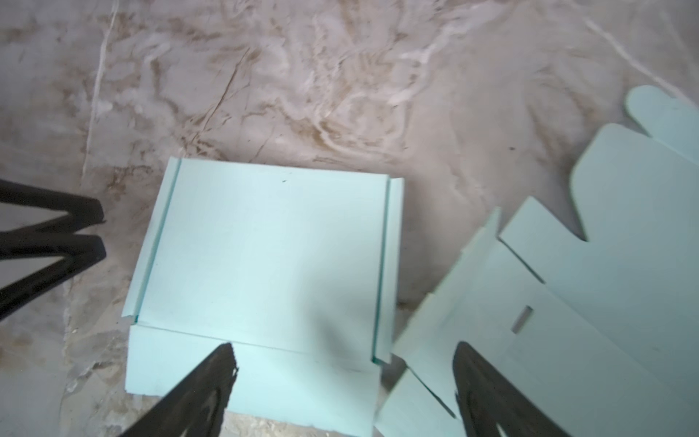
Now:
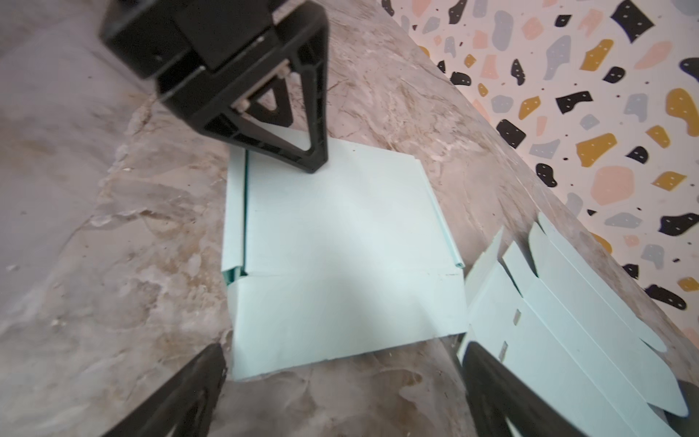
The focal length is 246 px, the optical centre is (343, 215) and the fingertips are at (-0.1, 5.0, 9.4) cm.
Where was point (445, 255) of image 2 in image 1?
[359, 344]
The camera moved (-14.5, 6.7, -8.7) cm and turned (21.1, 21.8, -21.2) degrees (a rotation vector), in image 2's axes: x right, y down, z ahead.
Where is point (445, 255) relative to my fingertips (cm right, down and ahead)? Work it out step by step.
In image 1: (359, 344)
Lens distortion: small
Corrected for the turn = (359, 344) rotated by (-21.1, -21.8, 21.2) degrees = (155, 494)
Disparity in x = 155 - 445 = -290 px
Pixels from centre = 155 - 343 = -188 px
Depth = (focal length * move right - pixels from centre * move ahead) / disparity = (246 * (-14.5) - (-188) * (-8.7)) / (-290) = (-3567 - 1635.6) / (-290) = -5202.6 / (-290) = 17.9 cm
Right of the camera = (x - centre x) * depth / focal length = (445 - 343) * 17.9 / 246 = 7.4 cm
Down from the camera = (y - centre y) * depth / focal length = (255 - 215) * 17.9 / 246 = 2.9 cm
Offset = (right, down, depth) - fingertips = (7.4, 2.9, 17.9) - (-0.1, 5.0, 9.4) = (7.5, -2.1, 8.5) cm
Between the fingers? no
